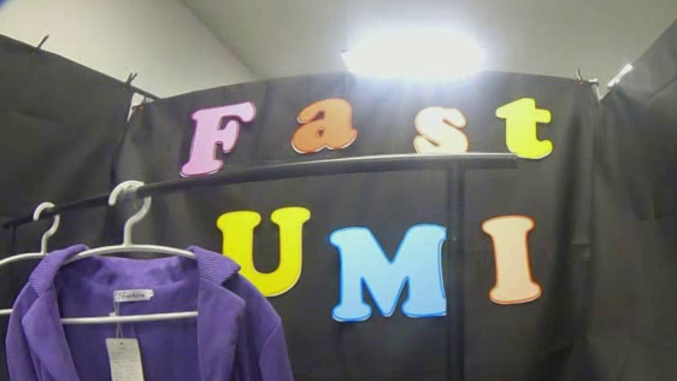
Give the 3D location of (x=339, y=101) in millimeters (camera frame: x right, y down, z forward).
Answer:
(-15, -378, 1442)

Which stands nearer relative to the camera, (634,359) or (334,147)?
(634,359)

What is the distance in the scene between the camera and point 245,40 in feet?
10.260

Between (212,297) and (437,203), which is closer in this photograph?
(212,297)

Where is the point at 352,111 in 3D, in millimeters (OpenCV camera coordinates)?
(36, -329, 1412)

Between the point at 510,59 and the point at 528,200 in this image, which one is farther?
the point at 510,59

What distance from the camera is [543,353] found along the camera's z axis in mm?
999

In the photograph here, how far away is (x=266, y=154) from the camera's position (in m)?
1.407

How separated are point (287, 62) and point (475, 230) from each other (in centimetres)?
298.8

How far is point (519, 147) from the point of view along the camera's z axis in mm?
1224

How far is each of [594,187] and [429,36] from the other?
7.975 feet

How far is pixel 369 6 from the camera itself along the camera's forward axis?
2.687m

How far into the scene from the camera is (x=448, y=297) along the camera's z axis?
34.7 cm

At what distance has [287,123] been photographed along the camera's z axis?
56.80 inches

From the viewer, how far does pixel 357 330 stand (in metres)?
1.110

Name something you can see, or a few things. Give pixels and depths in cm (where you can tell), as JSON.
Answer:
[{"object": "white hanger", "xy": [124, 246]}, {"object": "black rail", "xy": [298, 168], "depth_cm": 42.5}]

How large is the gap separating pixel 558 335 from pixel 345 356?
0.703 meters

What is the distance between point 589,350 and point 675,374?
0.371m
